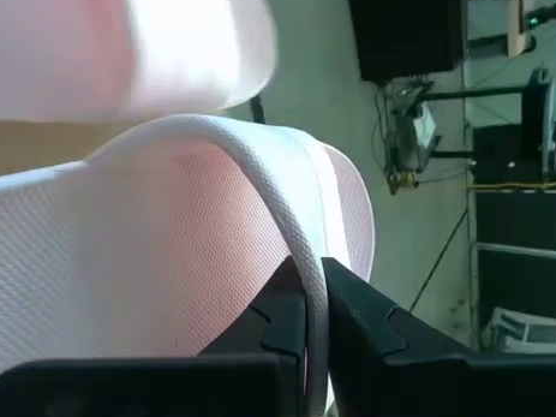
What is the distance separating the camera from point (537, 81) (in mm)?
2479

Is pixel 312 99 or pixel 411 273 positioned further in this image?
pixel 411 273

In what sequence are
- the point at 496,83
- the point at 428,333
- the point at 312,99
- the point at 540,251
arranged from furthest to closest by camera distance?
the point at 540,251 → the point at 496,83 → the point at 312,99 → the point at 428,333

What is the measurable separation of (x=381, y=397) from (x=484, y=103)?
3.988m

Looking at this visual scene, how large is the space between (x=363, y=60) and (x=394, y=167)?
0.891 metres

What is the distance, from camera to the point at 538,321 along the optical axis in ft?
12.365

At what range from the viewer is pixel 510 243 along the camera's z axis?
12.460 feet

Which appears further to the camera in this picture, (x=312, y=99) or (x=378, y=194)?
(x=378, y=194)

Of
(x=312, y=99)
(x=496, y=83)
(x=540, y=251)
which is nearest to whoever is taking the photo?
(x=312, y=99)

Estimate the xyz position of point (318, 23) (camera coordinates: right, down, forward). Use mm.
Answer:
(221, -997, 2100)

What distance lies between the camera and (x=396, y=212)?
2.995 metres

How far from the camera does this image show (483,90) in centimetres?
262.5

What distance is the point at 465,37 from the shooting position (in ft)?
7.033

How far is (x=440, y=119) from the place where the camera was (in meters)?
3.217

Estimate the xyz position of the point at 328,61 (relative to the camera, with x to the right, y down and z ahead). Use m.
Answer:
(0.283, -0.821, 2.188)

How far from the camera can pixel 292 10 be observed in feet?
6.291

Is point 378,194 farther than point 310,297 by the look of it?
Yes

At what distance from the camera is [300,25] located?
1979 millimetres

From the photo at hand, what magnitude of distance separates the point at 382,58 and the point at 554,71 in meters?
1.167

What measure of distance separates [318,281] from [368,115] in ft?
8.715

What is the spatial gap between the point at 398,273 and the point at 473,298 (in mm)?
1771

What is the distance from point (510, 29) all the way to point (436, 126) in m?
1.050

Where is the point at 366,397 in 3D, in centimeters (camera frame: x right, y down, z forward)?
(1.5, 3.3, 6.8)
